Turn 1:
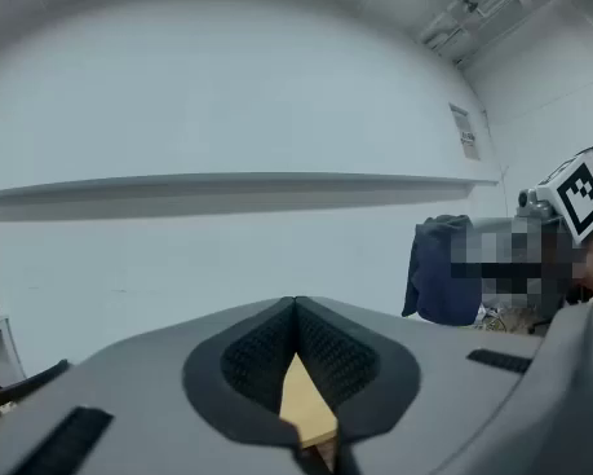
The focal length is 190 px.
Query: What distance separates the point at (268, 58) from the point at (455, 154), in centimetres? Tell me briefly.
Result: My estimate is 164.4cm.
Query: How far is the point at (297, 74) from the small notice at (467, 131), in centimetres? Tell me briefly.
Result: approx 187.7cm
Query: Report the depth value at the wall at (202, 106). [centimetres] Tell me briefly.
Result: 68.4cm.
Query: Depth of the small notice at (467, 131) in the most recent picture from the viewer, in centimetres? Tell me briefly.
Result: Approximately 143.4cm.
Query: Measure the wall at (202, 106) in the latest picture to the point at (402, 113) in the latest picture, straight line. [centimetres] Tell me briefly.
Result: roughly 128.1cm
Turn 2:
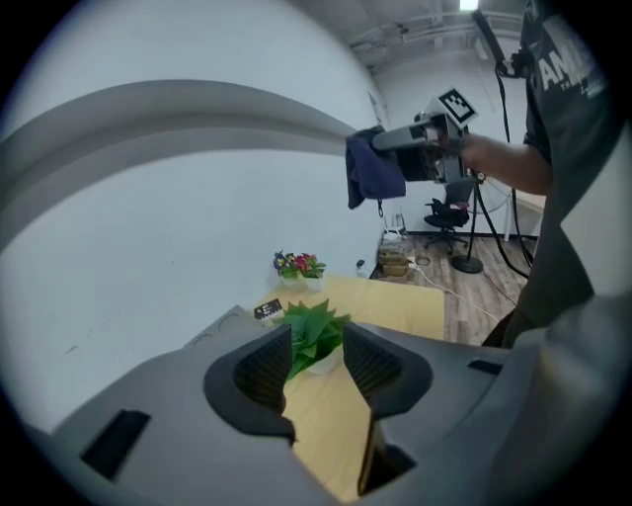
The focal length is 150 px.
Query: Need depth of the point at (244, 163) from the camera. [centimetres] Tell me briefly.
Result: Its depth is about 48.0cm.
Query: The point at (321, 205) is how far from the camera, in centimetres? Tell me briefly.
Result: Around 86.6cm.
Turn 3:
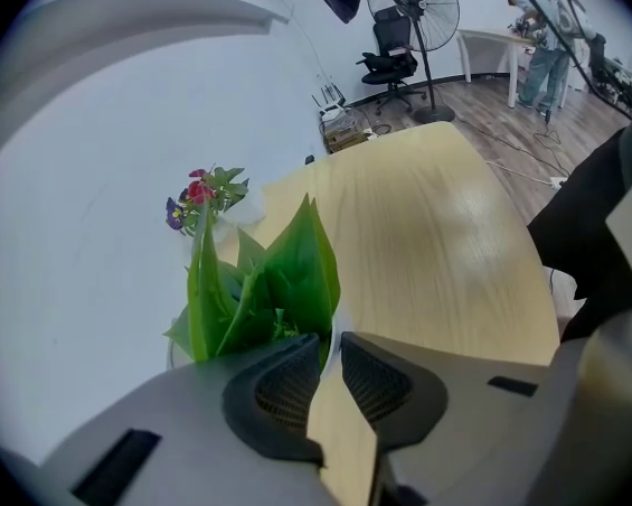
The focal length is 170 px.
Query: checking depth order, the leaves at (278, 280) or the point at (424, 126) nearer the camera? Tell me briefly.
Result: Closer: the leaves at (278, 280)
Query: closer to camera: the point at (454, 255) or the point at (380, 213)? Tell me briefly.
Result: It's the point at (454, 255).
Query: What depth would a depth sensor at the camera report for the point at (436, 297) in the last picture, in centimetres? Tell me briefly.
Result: 15.1cm or so.
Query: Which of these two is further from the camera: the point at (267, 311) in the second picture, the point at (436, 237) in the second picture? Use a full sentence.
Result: My answer is the point at (436, 237) in the second picture.
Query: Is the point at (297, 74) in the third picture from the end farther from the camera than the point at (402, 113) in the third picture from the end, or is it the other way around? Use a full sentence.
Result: The point at (402, 113) in the third picture from the end is further away.
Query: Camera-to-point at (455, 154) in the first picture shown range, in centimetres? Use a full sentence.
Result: The point at (455, 154) in the first picture shown sits about 129.8cm away.
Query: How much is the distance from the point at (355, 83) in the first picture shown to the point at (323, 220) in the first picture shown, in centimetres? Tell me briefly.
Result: Just about 90.0cm.
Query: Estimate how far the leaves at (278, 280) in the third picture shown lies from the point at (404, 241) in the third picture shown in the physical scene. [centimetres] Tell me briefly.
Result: Roughly 16.2cm.
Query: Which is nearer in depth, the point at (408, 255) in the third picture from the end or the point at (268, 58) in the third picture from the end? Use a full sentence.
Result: It's the point at (268, 58) in the third picture from the end.
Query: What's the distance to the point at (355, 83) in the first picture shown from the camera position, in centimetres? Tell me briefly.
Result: The depth is 96.0cm.
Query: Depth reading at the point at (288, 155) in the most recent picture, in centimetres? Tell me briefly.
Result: 84.3cm or so.
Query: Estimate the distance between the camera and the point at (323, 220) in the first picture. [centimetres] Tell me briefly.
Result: I'd estimate 106.0cm.
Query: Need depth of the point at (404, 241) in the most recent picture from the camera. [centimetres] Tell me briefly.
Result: The depth is 19.3cm.
